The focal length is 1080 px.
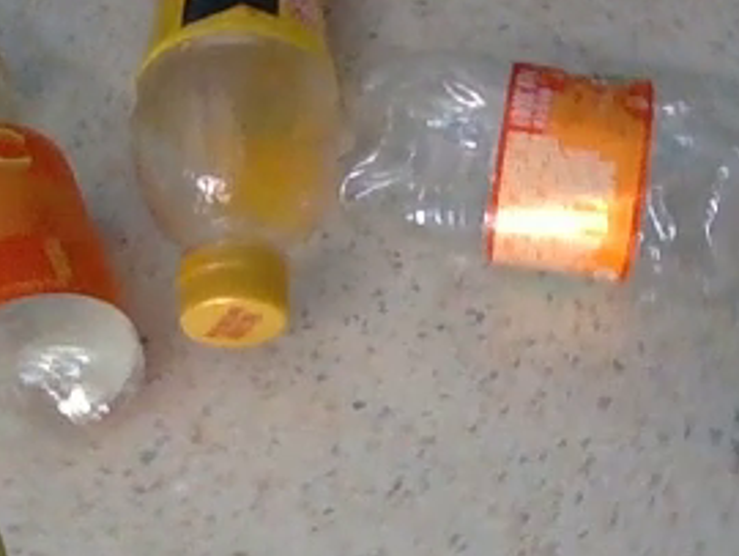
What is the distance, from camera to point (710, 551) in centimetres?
27.8

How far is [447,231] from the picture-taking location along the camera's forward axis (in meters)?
0.297

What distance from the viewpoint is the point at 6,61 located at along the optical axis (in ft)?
1.398

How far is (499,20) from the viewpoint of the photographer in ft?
1.256

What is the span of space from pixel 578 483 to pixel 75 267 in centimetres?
14.9

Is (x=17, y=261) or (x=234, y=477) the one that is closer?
(x=17, y=261)

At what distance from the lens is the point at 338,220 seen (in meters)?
0.354

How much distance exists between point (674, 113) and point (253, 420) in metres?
0.151

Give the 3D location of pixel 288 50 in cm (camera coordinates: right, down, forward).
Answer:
(-2.4, -6.9, 32.6)

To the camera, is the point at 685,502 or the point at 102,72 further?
the point at 102,72

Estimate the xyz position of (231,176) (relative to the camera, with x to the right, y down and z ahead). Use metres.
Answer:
(-0.039, -0.029, 0.313)

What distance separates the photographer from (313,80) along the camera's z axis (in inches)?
12.89

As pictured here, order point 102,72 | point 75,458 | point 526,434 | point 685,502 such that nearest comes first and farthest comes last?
point 685,502, point 526,434, point 75,458, point 102,72

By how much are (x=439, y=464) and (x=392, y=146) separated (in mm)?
90

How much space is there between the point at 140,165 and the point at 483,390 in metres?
0.121

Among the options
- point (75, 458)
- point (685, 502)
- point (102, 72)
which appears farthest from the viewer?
point (102, 72)

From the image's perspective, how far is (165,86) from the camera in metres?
0.323

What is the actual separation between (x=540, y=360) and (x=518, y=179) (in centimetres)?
6.0

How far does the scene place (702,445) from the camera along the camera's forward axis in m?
0.291

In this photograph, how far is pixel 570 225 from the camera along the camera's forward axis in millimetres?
286

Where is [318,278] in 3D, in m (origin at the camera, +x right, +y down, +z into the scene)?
(-0.015, -0.001, 0.346)

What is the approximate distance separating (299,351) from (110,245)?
8.1cm
